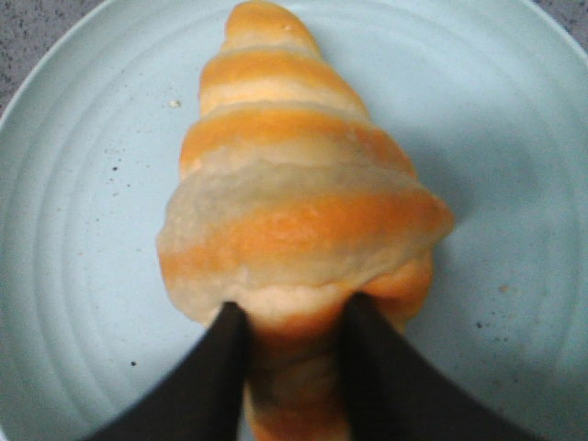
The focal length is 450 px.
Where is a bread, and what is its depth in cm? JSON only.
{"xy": [300, 209], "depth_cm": 10.2}
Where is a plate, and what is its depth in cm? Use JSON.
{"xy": [476, 83], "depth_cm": 16.1}
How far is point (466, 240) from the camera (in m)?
0.15
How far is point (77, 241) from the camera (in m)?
0.16
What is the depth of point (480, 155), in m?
0.15
